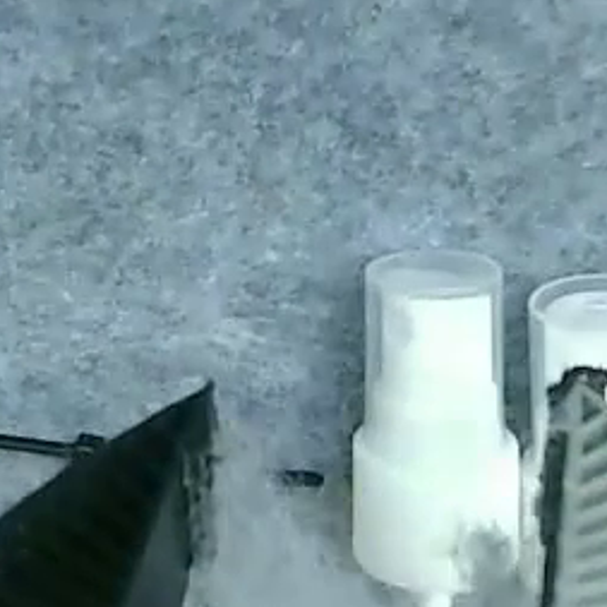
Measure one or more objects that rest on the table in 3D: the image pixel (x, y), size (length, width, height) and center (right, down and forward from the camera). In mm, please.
white spray bottle nozzle: [435, 457], [41, 20, 19], [17, 16, 147] mm

